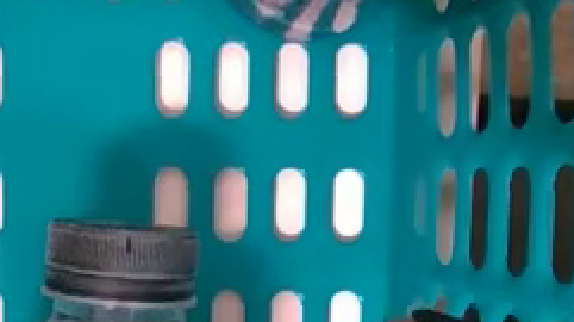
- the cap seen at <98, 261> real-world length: 38 mm.
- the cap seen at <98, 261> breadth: 18 mm.
